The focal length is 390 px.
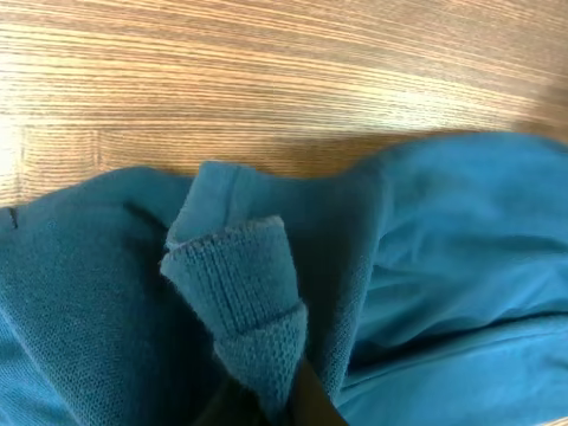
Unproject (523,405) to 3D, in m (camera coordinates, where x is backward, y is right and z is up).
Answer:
(-0.406, 0.253, -0.203)

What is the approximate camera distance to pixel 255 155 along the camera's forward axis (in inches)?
9.39

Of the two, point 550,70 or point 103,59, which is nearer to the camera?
point 103,59

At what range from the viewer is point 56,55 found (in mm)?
187

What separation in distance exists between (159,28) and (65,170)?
9.0 cm

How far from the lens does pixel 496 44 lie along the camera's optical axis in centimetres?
29.8

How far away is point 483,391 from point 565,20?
13.39 inches

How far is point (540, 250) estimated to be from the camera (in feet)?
1.17

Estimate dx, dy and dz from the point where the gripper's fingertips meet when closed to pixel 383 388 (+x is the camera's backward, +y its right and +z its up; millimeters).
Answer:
(-222, 85, -111)

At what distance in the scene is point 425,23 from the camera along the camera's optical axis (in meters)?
0.27

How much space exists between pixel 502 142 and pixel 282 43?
19.8 centimetres

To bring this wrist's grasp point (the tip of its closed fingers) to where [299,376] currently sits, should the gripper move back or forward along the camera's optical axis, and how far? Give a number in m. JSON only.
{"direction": "back", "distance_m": 0.026}

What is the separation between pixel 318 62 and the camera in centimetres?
24.3

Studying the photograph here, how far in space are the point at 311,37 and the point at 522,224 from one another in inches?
9.71

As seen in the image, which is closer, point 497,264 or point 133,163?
point 133,163

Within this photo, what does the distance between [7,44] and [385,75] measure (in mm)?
219

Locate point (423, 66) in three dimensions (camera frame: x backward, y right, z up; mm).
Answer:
(-275, 99, 104)

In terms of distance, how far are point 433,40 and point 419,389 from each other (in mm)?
284

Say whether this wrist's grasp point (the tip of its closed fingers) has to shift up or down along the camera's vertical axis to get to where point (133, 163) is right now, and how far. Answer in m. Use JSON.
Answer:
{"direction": "up", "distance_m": 0.061}

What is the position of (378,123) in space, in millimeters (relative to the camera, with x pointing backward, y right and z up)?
(-269, 65, 62)

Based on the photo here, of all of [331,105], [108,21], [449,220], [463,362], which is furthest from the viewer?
[463,362]

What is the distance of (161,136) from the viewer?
0.21 meters

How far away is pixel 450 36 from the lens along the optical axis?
279mm

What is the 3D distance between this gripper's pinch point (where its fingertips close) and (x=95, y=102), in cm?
16.7

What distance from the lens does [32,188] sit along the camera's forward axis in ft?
0.63

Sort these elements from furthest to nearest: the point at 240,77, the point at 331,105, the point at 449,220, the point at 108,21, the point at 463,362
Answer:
the point at 463,362
the point at 449,220
the point at 331,105
the point at 240,77
the point at 108,21

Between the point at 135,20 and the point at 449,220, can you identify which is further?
the point at 449,220
